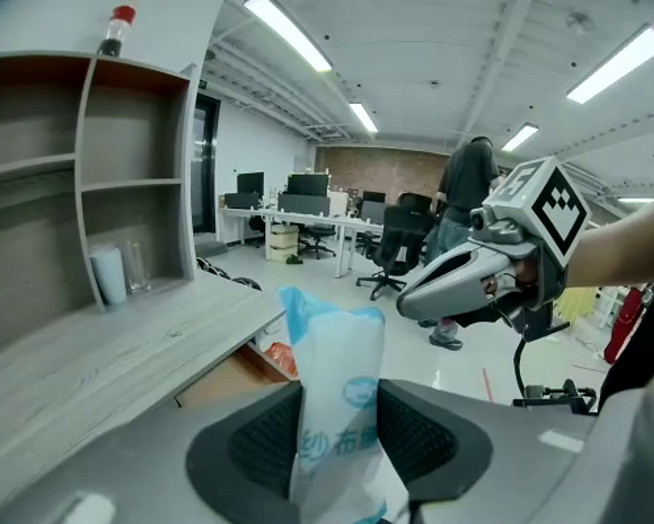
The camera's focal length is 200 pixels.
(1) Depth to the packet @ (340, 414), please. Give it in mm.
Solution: 88 mm
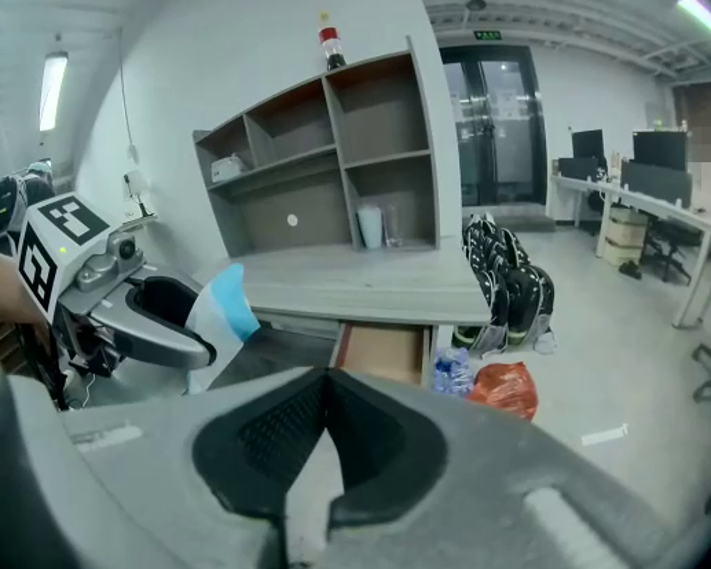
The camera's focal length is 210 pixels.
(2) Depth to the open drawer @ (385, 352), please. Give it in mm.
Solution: 471 mm
